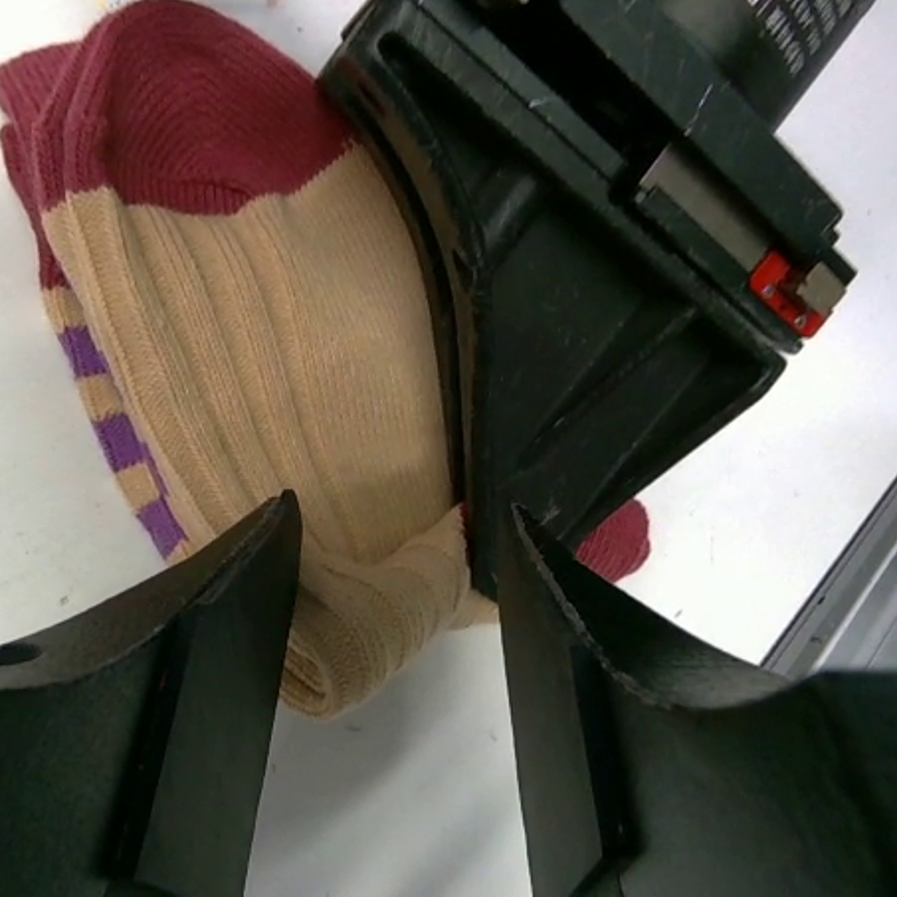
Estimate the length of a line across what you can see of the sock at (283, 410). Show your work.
Actual span ≈ 14.3 cm
Opposite edges: (118, 13), (393, 672)
Span in the image = √((393 − 118)² + (672 − 13)²) = 714 px
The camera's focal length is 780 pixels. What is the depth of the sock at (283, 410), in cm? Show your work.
Distance = focal length × actual span ÷ span in the image = 780 × 14.3 ÷ 714 = 15.6 cm
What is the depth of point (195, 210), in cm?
16.9
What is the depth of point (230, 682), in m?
0.101
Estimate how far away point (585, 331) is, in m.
0.148
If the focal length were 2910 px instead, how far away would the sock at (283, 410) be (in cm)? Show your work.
Distance = focal length × actual span ÷ span in the image = 2910 × 14.3 ÷ 714 = 58.3 cm
